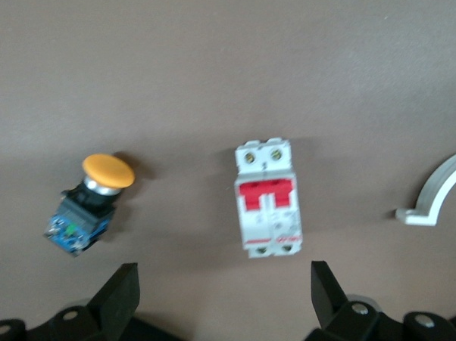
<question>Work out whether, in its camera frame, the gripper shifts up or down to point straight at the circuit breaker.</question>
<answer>up</answer>
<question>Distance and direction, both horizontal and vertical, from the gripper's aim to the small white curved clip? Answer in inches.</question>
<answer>right: 6.2 / up: 1.4</answer>
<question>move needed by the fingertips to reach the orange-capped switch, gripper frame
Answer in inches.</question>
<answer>left: 4.3 / up: 0.8 / forward: 2.7</answer>
